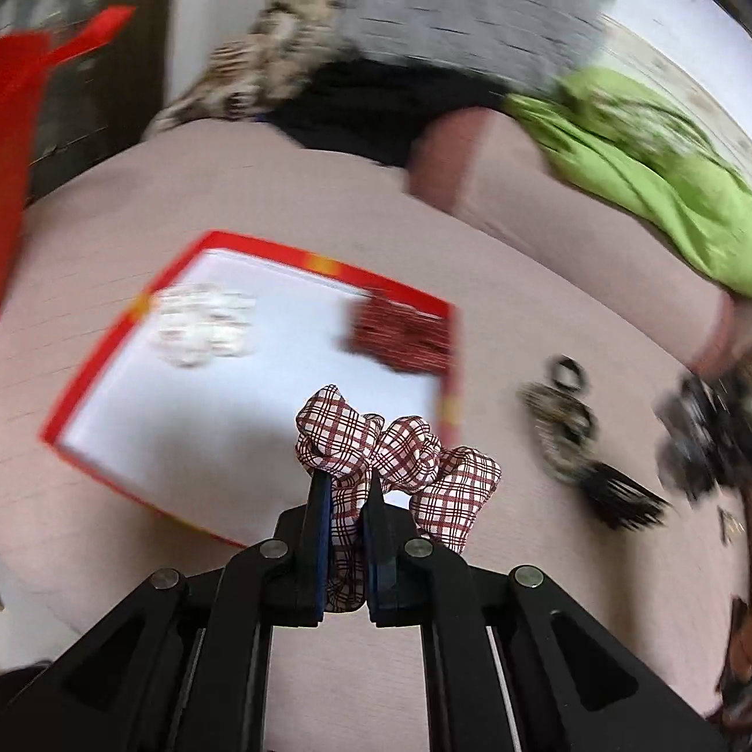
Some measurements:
To make 'the red-and-white checked scrunchie @ column 398, row 449 is ___ the camera than the leopard hair clip' true, which would you put in the blank, closer to or farther from?
(1) closer to (2) farther from
(1)
In a top-to-bottom list of what's in the photo, would the red-and-white checked scrunchie @ column 398, row 449 be placed ahead of the white scrunchie @ column 202, row 330?
(1) no (2) yes
(1)
Which side of the red-and-white checked scrunchie @ column 398, row 449, left or right from the camera's view, can a gripper come in from sideways with no risk of bumping the black comb?
(1) right (2) left
(2)
If only the left half of the picture were kept, would the leopard hair clip be cropped out?
(1) yes (2) no
(1)
If the robot grabbed the black comb when it meant to grab the red-and-white checked scrunchie @ column 398, row 449, did it err to the left or right?
(1) left (2) right
(2)
Suppose the planner mirrors the frame horizontally. Which side, left or right, holds the leopard hair clip?
(1) left (2) right
(1)
